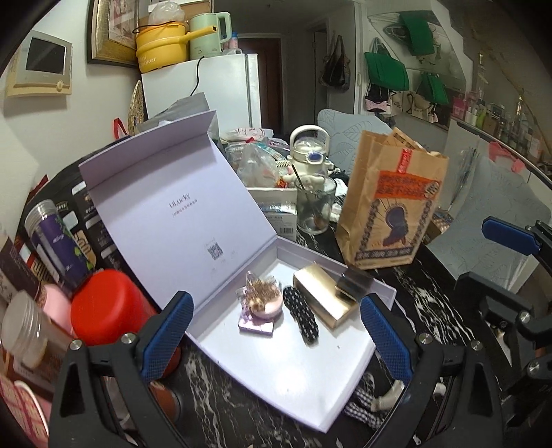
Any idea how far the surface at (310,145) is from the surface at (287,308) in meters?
0.354
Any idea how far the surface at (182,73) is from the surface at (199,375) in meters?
0.978
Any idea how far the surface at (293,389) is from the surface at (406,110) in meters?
2.515
